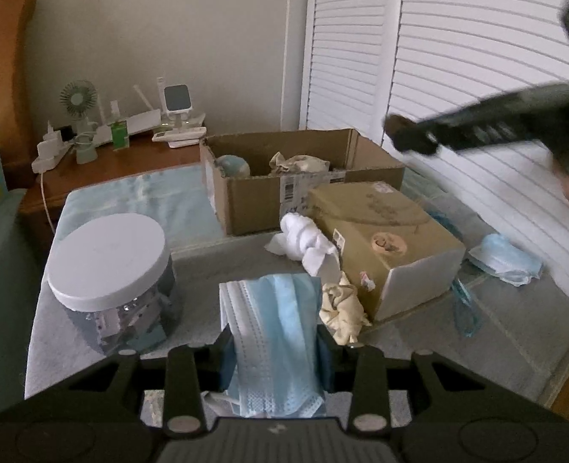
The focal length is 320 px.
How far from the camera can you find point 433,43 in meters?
0.427

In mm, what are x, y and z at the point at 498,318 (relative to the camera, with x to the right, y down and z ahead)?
(212, 81, 250)

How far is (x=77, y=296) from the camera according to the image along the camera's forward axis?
16.6 centimetres

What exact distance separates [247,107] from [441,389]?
104.6 cm

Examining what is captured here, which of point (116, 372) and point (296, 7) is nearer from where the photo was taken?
point (116, 372)

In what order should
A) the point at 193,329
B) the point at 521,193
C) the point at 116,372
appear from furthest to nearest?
the point at 521,193 → the point at 193,329 → the point at 116,372

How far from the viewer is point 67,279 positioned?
177 millimetres

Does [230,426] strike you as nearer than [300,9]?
Yes

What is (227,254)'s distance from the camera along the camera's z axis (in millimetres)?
313

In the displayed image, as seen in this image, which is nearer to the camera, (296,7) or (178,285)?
(178,285)

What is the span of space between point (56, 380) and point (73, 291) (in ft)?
0.282

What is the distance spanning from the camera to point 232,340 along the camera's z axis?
0.419 ft

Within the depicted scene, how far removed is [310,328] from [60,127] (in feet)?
3.025

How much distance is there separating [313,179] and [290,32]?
2.656 ft

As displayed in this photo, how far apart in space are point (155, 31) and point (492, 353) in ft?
3.413

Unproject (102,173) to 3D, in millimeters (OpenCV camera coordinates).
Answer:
(-393, -132, 599)

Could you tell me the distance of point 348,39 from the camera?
0.694m

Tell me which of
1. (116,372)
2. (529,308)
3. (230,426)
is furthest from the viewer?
(529,308)

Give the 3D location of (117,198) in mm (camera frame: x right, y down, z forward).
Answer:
(-233, -50, 397)

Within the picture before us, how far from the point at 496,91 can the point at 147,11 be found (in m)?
0.901

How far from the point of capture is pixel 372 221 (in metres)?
0.261

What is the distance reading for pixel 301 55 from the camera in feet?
3.041

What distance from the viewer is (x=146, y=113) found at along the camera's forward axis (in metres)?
0.817
